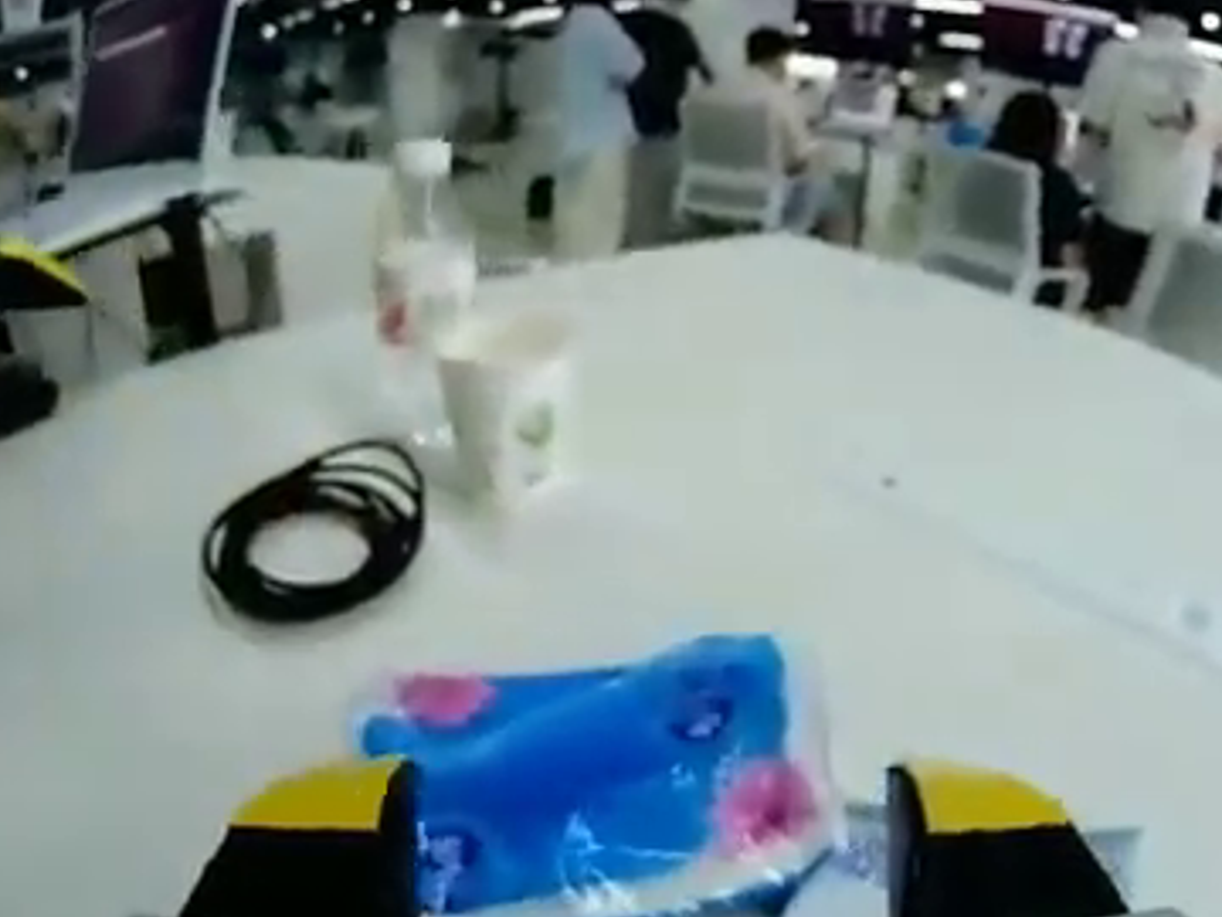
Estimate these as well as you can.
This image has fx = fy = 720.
the paper cup at (507, 365) size along longest axis = 0.098 metres
the paper cup at (507, 365) est. width = 0.059 metres
shallower of the wet-wipe pack at (636, 793) and the paper cup at (507, 365) = the wet-wipe pack
